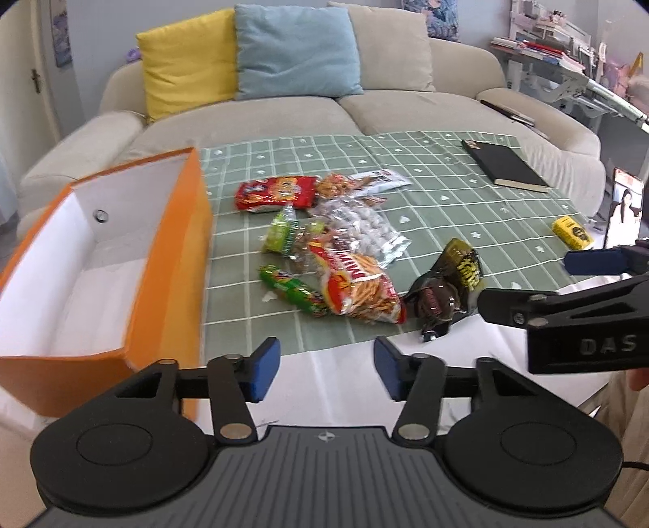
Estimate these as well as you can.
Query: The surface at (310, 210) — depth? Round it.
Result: 39 cm
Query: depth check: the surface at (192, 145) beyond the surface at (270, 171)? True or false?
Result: true
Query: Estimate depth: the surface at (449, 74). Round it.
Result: 110 cm
